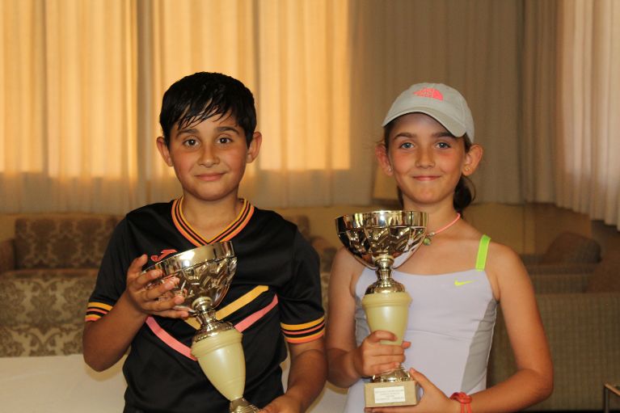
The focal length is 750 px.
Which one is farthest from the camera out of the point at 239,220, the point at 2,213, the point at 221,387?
the point at 2,213

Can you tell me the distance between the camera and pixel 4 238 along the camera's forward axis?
6375mm

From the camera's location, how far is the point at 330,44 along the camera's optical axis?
20.7ft

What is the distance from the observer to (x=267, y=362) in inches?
56.6

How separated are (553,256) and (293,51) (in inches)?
114

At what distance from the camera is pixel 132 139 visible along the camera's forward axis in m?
6.42

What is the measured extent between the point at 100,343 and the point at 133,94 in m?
5.23

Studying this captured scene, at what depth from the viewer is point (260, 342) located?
1.44m

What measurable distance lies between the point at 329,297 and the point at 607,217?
2.95 meters

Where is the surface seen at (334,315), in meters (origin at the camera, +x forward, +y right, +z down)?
(1.60, 0.05, 0.23)

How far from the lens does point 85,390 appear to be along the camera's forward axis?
5.77 feet

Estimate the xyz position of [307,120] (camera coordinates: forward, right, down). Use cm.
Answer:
(634, -2, -72)

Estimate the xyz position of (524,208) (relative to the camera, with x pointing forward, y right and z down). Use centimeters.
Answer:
(653, 186, 1)

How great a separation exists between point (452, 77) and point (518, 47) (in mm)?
633

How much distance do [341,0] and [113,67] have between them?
6.55ft

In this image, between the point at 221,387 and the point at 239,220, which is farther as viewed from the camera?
the point at 239,220

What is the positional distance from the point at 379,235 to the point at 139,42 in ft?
17.6

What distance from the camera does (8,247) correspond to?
6020 mm

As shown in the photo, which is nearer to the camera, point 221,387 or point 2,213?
point 221,387

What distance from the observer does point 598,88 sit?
4.27 meters

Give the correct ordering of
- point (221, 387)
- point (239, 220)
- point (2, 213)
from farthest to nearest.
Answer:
point (2, 213) > point (239, 220) > point (221, 387)

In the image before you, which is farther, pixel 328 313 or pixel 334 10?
pixel 334 10

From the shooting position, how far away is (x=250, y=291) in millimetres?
1453
